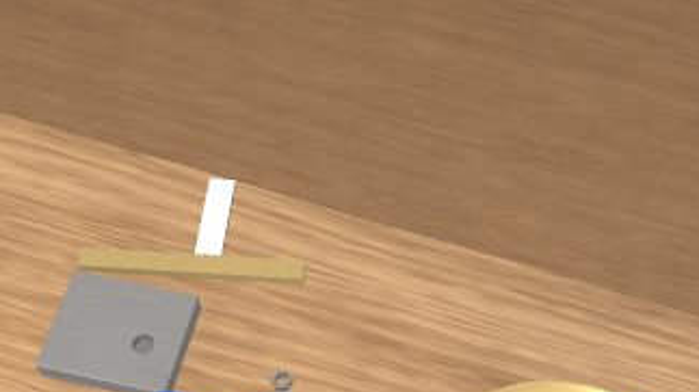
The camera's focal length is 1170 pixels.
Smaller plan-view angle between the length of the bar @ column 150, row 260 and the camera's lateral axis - 5°
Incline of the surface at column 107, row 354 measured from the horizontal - 0°
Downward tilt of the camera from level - 57°
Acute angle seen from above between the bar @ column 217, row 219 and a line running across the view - 83°
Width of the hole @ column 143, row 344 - 1.5 cm
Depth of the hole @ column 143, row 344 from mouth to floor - 0.9 cm
